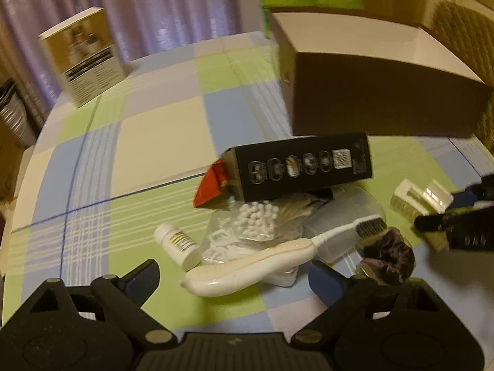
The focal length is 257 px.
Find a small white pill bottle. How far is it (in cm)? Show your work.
Position in the image: (178, 244)
Edge pixels: (168, 256), (187, 234)
Apparent size = √((187 − 168)² + (256 − 234)²) = 29 px
Physical size ≈ 2.7 cm
Depth = focal length × physical size / apparent size = 257 × 2.7 / 29 = 23.9 cm
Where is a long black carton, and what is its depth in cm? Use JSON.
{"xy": [302, 168], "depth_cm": 20.3}
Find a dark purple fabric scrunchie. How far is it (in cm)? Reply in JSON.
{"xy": [388, 253], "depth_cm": 19.3}
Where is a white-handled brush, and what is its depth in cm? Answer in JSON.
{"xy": [254, 267], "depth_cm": 18.5}
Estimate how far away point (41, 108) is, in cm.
114.8
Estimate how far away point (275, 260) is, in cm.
18.6
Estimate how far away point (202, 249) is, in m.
0.23
